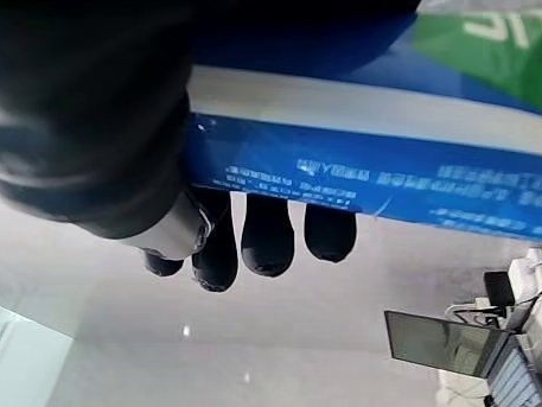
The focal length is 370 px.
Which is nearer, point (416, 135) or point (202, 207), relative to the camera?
point (416, 135)

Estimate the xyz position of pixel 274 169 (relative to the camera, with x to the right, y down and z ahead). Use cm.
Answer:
(0.1, -0.8, 8.7)

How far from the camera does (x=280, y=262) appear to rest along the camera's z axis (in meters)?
0.14

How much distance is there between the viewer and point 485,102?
0.07 metres

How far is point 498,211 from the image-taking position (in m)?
0.08

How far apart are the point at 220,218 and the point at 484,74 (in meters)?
0.09

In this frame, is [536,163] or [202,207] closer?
[536,163]

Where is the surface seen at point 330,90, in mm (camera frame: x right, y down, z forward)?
(11, -21, 77)

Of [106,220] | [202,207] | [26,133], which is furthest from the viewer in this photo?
[202,207]

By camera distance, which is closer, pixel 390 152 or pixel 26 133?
pixel 26 133

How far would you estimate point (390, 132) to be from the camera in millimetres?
76

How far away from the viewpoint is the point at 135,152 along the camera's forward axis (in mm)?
69

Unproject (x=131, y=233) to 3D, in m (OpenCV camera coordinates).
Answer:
(-0.034, 0.007, 0.088)

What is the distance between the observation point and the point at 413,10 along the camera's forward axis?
7.8 centimetres

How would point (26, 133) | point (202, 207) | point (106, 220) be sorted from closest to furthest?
point (26, 133), point (106, 220), point (202, 207)

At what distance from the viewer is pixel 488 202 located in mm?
77

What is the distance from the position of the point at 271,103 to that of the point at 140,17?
32mm

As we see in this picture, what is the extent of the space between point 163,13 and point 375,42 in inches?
1.60

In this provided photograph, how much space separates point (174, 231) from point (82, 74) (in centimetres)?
5.5

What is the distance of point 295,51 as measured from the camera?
0.261ft

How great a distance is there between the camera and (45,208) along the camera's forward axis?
0.07 meters
